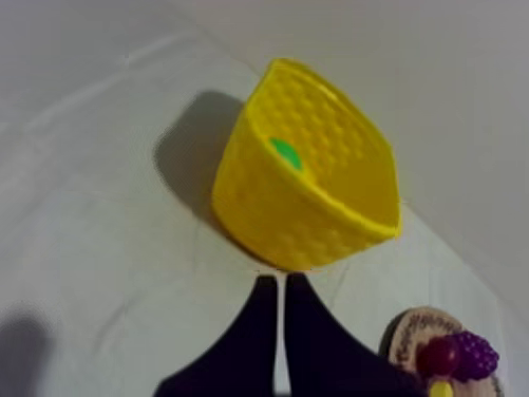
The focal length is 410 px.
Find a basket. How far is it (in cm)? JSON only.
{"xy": [307, 215], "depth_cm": 34.2}
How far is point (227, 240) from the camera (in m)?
0.394
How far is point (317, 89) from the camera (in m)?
0.500
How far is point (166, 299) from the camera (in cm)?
30.9
